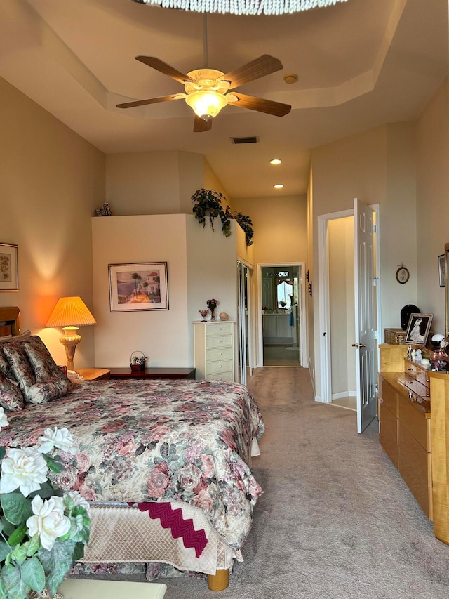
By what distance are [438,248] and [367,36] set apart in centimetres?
188

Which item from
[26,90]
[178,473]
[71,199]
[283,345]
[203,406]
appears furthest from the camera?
[283,345]

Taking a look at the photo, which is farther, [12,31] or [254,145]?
[254,145]

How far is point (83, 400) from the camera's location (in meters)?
2.85

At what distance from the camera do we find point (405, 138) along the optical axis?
466cm

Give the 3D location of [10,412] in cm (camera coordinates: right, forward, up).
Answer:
(-128, 255, -67)

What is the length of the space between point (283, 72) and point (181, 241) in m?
2.15

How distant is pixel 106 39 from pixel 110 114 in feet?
3.36

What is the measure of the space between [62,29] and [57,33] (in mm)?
84

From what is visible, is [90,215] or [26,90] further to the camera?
[90,215]

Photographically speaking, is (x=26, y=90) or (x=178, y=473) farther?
(x=26, y=90)

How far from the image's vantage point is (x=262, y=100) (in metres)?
3.05

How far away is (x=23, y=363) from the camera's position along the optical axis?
280cm

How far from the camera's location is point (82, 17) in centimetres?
308

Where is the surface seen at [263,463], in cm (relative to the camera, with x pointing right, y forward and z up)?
(32, 354, -136)

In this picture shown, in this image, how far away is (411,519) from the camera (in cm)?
265

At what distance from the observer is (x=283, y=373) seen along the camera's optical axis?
305 inches

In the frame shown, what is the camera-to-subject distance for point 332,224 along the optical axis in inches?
226

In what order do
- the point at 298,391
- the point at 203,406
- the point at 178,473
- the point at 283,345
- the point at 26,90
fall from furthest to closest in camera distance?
1. the point at 283,345
2. the point at 298,391
3. the point at 26,90
4. the point at 203,406
5. the point at 178,473

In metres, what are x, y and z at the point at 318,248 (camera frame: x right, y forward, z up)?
(1.22, 5.59, 0.66)

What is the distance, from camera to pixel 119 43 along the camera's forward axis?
3408mm

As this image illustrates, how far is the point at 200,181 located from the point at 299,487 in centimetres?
401

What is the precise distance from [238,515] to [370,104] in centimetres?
392
